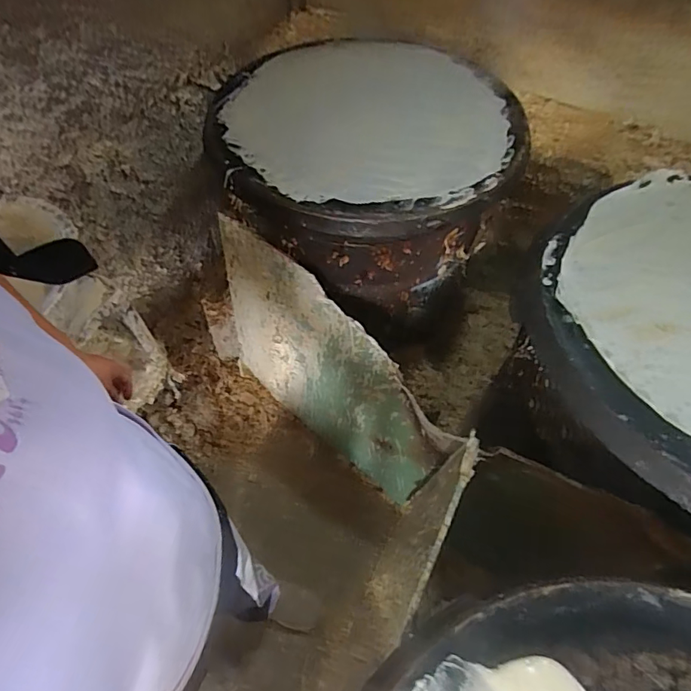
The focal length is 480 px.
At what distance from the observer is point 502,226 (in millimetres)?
1309

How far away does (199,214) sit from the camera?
1.362 meters

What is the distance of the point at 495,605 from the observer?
48.3 cm

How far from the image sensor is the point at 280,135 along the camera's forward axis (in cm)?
110.3

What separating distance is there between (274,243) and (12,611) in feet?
2.659

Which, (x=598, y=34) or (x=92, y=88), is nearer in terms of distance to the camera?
(x=92, y=88)

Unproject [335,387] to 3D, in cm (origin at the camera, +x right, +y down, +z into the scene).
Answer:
(-2.4, 9.6, 108.8)

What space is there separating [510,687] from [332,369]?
0.698 m

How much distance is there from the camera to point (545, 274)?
74.4 centimetres

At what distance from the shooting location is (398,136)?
1.079 meters

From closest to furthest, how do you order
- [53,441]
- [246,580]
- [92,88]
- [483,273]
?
[53,441] < [246,580] < [92,88] < [483,273]

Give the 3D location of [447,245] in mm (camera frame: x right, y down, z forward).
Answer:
(198, -194, 958)

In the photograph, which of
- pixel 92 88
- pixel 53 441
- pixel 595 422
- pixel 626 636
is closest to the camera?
pixel 53 441

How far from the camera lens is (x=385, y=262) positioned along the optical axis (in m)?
0.923

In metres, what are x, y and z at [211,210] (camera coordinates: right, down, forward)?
(-0.388, -0.388, 1.391)

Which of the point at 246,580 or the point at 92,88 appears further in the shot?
the point at 92,88

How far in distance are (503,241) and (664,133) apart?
15.94 inches

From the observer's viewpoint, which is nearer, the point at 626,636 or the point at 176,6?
the point at 626,636

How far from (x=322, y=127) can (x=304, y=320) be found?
1.513ft

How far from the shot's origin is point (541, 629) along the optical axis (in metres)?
0.467

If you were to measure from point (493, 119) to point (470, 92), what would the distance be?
3.55 inches

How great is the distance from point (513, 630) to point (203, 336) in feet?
3.718

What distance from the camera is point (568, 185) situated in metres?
1.128
